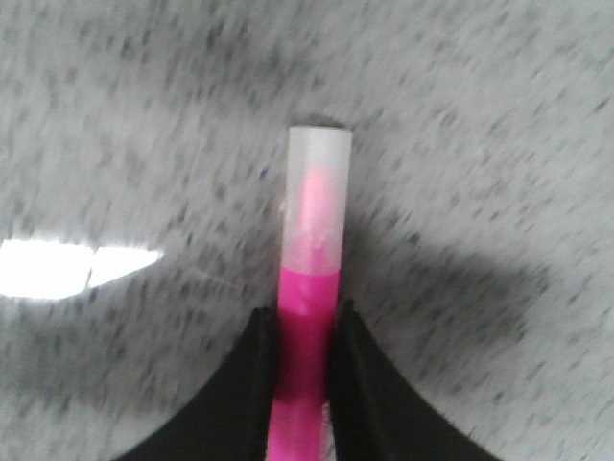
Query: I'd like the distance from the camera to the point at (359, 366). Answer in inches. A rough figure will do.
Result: 3
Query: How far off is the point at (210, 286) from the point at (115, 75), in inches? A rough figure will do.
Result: 2
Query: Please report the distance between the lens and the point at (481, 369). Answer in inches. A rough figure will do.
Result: 6
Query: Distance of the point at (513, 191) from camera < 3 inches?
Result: no
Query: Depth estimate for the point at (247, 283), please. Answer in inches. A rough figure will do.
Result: 5
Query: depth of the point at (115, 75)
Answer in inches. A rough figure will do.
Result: 4
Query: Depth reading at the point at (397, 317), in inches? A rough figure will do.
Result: 5
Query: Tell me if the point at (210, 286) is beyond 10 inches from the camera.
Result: no
